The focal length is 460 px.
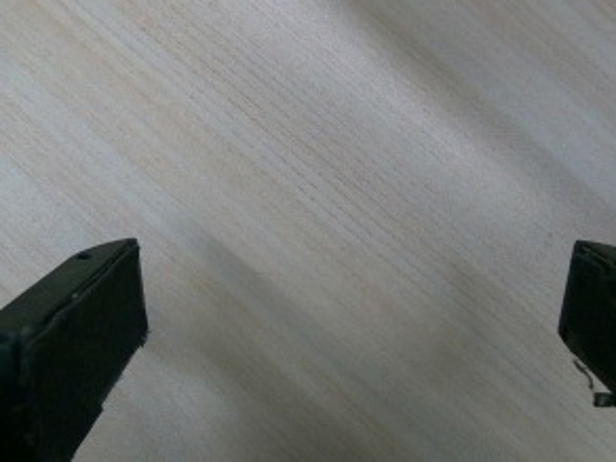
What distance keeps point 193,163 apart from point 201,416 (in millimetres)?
64

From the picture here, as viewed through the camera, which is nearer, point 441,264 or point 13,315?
point 13,315

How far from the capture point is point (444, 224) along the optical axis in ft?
0.389

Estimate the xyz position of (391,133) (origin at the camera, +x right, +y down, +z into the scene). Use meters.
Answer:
(0.022, -0.025, 0.119)

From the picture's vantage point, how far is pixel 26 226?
0.382ft

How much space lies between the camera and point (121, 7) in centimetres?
12.0

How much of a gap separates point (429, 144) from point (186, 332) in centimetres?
7.9

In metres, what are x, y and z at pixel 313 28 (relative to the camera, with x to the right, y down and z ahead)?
(0.001, -0.053, 0.120)

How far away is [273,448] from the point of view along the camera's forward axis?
4.56 inches

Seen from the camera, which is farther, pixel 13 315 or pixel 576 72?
pixel 576 72

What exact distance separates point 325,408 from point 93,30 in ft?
0.377

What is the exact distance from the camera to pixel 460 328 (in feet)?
0.387

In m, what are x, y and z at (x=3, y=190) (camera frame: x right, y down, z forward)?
(-0.078, -0.010, 0.117)

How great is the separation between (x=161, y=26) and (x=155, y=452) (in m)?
0.110

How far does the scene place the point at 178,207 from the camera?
11.8 centimetres

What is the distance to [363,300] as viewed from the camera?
11.8 centimetres

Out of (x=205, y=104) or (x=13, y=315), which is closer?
(x=13, y=315)

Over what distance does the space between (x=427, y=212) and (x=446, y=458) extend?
6.3cm

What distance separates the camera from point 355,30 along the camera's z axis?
0.120 metres

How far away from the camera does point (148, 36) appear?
4.70 inches
